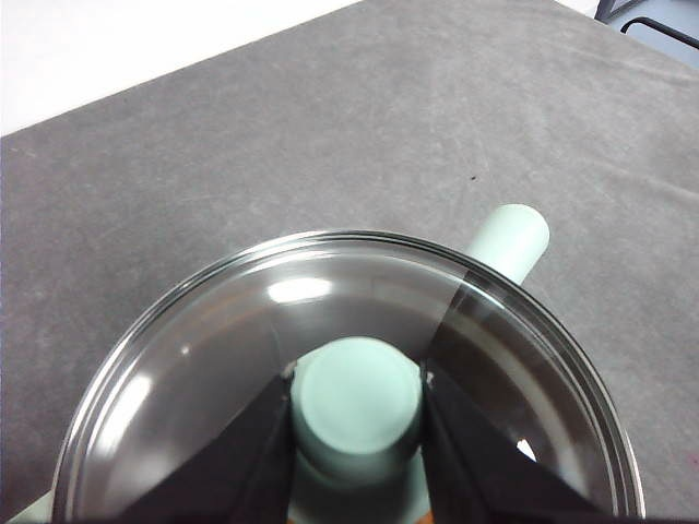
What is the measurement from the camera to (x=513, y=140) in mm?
477

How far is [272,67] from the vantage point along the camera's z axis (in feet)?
1.672

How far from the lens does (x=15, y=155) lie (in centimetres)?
39.9

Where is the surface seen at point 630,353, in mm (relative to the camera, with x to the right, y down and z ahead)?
(188, 62, 343)

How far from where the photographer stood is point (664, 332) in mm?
357

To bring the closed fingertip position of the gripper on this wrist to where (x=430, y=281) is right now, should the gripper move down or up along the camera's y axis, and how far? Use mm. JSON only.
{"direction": "up", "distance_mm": 23}

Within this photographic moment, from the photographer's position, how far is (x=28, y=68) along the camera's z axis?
1.285ft

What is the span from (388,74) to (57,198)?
0.333 meters

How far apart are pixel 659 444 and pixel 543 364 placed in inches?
8.18

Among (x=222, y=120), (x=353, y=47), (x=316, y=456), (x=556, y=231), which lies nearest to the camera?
(x=316, y=456)

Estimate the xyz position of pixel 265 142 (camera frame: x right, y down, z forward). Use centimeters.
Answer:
(-8.1, -10.6, 43.9)

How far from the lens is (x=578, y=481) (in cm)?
14.6

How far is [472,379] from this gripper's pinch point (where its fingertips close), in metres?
0.058

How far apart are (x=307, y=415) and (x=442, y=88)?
48.1 cm

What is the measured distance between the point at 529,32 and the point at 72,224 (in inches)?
21.52

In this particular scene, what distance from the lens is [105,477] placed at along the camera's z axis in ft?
0.469

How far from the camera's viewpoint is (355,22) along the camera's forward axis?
0.583 meters

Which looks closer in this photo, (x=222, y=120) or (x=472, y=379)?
(x=472, y=379)

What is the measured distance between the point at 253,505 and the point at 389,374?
35mm

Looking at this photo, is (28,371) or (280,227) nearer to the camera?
(28,371)

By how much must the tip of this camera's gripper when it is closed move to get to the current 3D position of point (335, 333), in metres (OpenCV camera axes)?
(-0.009, -0.005, 0.051)

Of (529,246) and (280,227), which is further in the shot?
(280,227)

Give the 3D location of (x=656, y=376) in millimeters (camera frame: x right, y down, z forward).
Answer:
(200, 76, 334)

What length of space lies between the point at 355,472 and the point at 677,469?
289 millimetres

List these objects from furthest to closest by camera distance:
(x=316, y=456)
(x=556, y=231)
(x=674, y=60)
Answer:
(x=674, y=60) → (x=556, y=231) → (x=316, y=456)

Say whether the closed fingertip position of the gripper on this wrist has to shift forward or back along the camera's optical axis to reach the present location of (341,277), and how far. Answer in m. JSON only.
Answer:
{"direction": "forward", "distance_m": 0.054}

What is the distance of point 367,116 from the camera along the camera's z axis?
0.477 metres
